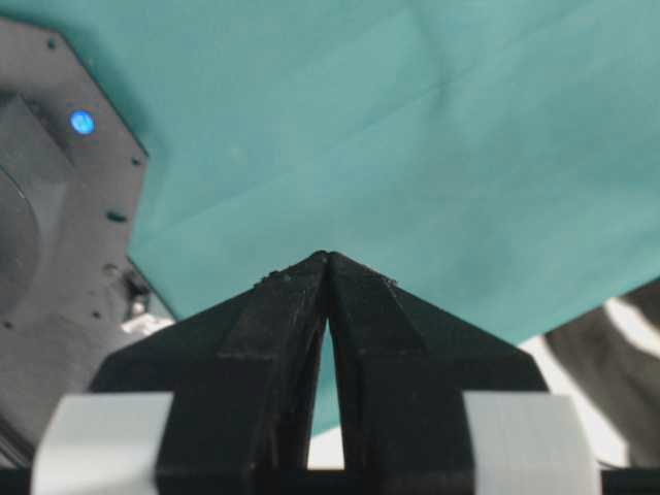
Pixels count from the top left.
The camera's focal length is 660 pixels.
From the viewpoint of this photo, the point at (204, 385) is 83 millimeters away.
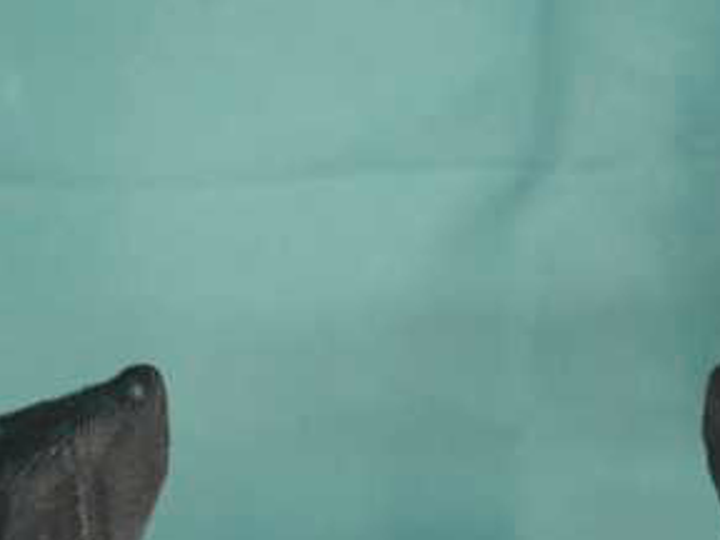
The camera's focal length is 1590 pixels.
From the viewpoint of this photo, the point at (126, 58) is 425 millimeters away.
